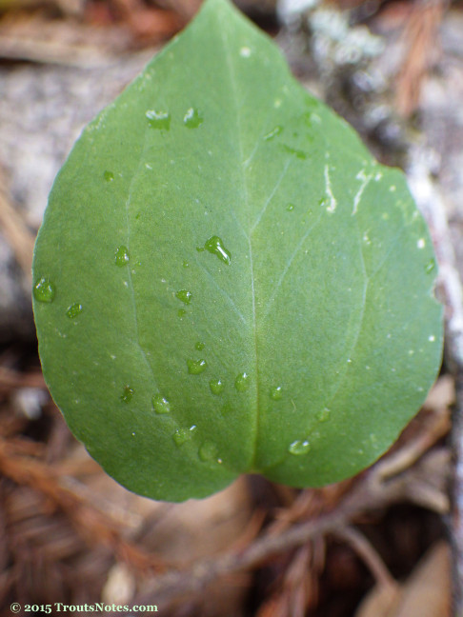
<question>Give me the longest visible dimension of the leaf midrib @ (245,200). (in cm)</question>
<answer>3.9 cm</answer>
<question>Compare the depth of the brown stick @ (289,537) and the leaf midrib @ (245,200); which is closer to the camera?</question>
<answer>the leaf midrib</answer>
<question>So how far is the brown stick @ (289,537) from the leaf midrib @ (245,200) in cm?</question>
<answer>4.1 cm</answer>
